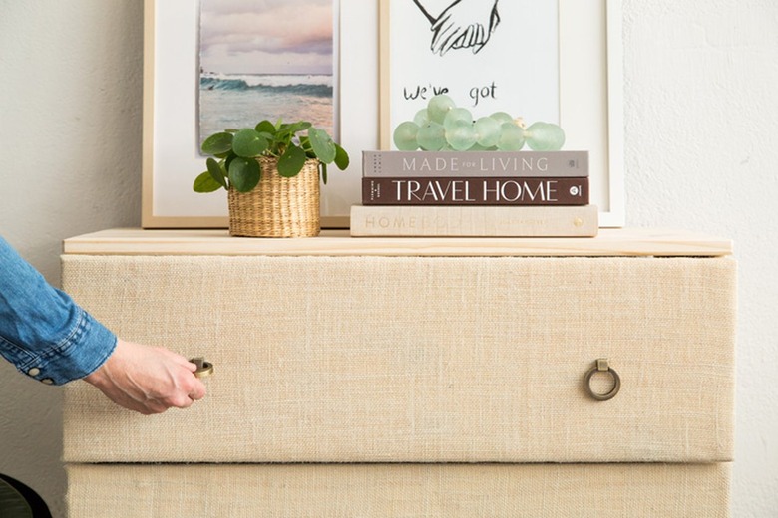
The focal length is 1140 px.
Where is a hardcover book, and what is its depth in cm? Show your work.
Position in the image: (473, 221)
Opposite edges: (351, 221), (596, 221)
Apparent span = 596 - 351 = 245 px
True span ≈ 28.6 cm
Depth = focal length × true span / apparent span = 1140 × 28.6 / 245 = 133.1 cm
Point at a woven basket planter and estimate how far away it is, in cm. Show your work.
Position in the image: (277, 204)
Opposite edges: (229, 220), (318, 190)
Apparent span = √((318 - 229)² + (220 - 190)²) = 94 px
True span ≈ 11.0 cm
Depth = focal length × true span / apparent span = 1140 × 11.0 / 94 = 133.4 cm
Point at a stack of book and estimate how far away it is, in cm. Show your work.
Position in the image: (475, 193)
Opposite edges: (351, 207), (588, 195)
Apparent span = √((588 - 351)² + (207 - 195)²) = 237 px
True span ≈ 27.9 cm
Depth = focal length × true span / apparent span = 1140 × 27.9 / 237 = 134.2 cm
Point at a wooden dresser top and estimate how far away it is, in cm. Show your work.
Position in the image: (397, 243)
Opposite edges: (63, 248), (731, 243)
Apparent span = √((731 - 63)² + (248 - 243)²) = 668 px
True span ≈ 75.2 cm
Depth = focal length × true span / apparent span = 1140 × 75.2 / 668 = 128.3 cm
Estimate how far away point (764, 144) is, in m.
1.601
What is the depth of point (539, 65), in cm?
154.0
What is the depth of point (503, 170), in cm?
133.8
